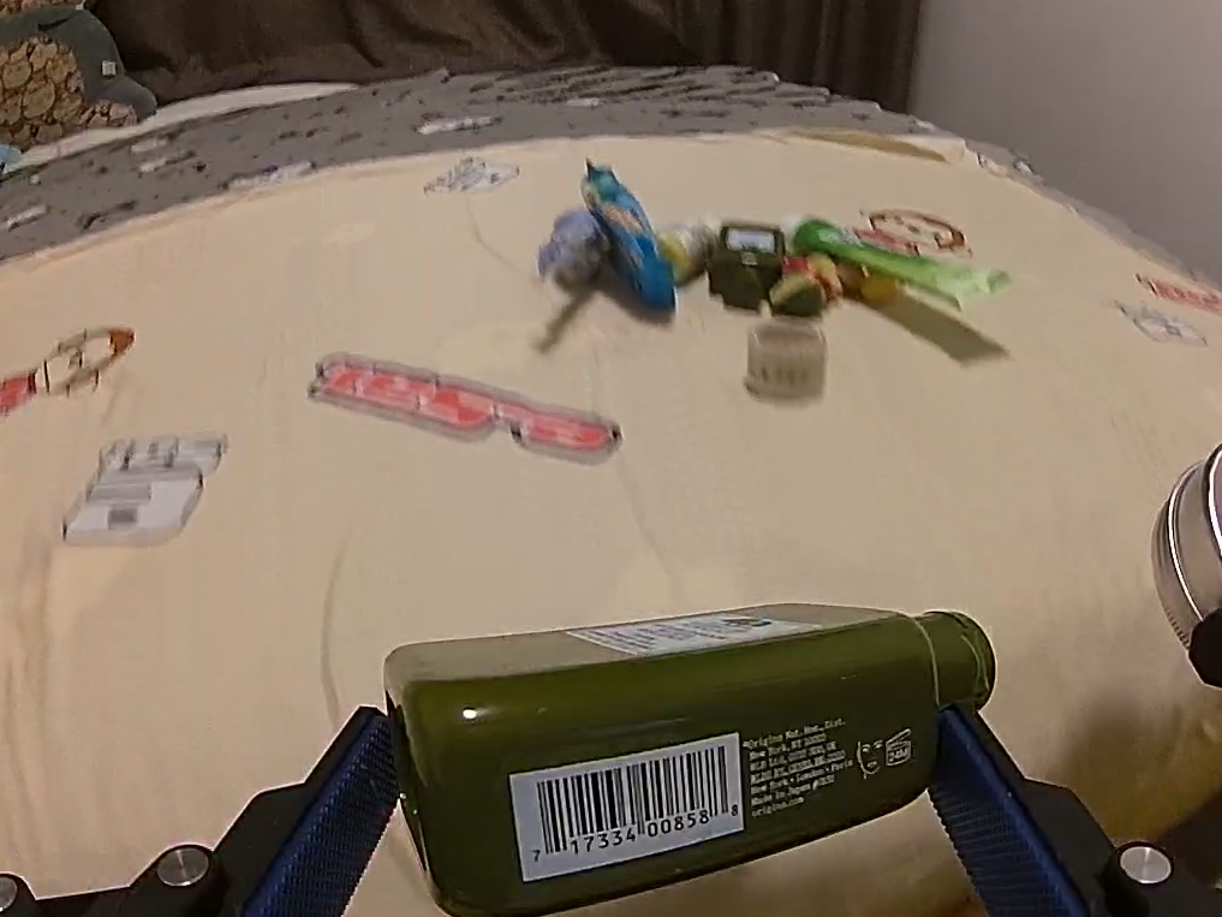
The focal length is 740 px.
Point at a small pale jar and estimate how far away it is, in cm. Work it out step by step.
Position in the image: (787, 358)
Opposite edges: (783, 401), (789, 319)
Size in pixels = √((789 - 783)² + (401 - 319)²) = 82 px
Actual size ≈ 3.6 cm
Distance from the camera = focal length · actual size / size in pixels = 740 · 3.6 / 82 = 32.5 cm
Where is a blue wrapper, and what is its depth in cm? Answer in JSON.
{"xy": [631, 242], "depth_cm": 34.4}
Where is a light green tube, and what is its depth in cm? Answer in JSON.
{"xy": [919, 272], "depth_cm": 36.2}
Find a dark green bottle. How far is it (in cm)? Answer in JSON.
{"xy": [679, 764], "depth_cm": 8.6}
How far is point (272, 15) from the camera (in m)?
1.155
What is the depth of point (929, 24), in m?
1.639
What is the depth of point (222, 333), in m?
0.342
